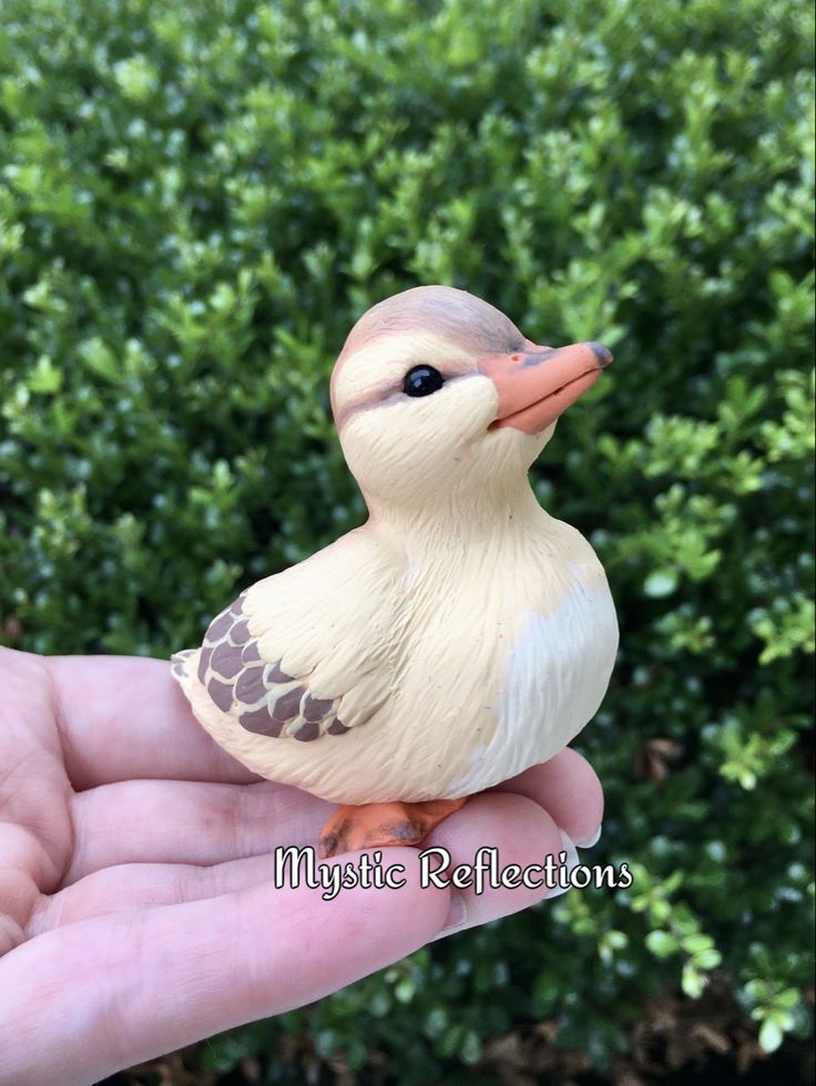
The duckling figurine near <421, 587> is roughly 4.9 centimeters across.
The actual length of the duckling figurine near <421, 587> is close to 7.6 centimeters.
